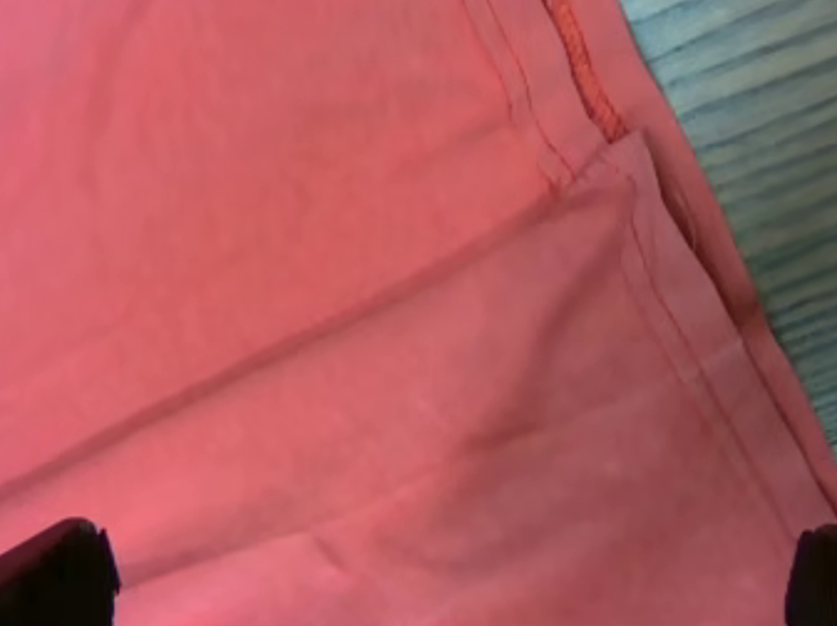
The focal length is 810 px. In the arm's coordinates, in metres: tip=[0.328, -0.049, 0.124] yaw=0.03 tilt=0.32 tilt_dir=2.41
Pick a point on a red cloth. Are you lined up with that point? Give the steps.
Red cloth: at (185, 177)
Spot straight below the gripper: (567, 300)
Gap right in the image ≈ -0.117 m
Gap up in the image ≈ 0.031 m
Image right, in the arm's axes = (cos(yaw), sin(yaw)) = (cos(0.03), sin(0.03)) = (1.000, 0.030)
Image up, in the arm's axes = (-sin(yaw), cos(yaw)) = (-0.030, 1.000)
Move = gap right · image right + gap up · image up = -0.117 · (1.000, 0.030) + 0.031 · (-0.030, 1.000) = (-0.118, 0.027) m
Target = tip + move = (0.328, -0.049) + (-0.118, 0.027) = (0.210, -0.022) m
Length of the move = √((-0.118)² + 0.027²) = 0.121 m
Lined up (within 0.02 m)? 0.121 ≥ 0.02, so no
